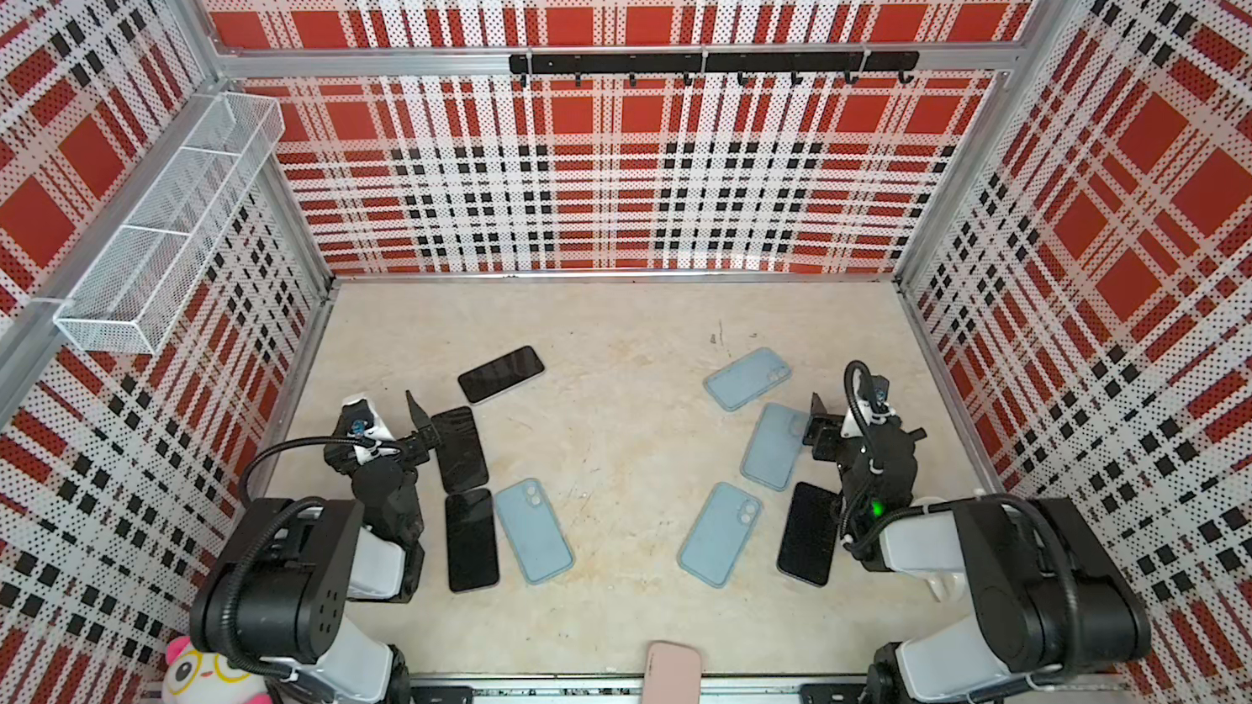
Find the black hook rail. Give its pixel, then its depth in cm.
(564, 62), 89.5 cm
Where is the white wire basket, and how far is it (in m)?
(117, 303), 0.687 m
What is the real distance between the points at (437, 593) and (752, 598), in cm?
43.3
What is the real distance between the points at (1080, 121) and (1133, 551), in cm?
56.1
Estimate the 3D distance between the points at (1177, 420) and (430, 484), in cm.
94.9
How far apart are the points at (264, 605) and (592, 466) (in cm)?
57.6
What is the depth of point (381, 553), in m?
0.650
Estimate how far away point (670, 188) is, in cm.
113.8
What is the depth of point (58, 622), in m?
0.652
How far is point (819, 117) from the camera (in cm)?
101.4
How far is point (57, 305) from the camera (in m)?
0.620
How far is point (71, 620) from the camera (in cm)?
66.7
